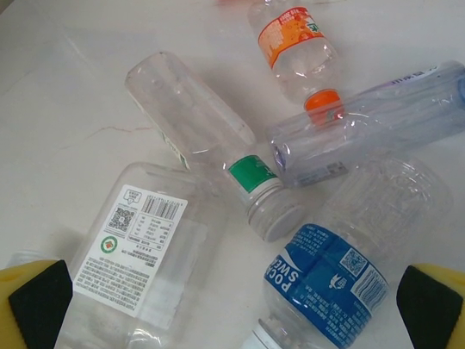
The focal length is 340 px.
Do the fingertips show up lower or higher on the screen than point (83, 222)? Lower
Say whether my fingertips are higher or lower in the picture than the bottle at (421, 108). Lower
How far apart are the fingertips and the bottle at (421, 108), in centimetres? Approx. 21.9 centimetres
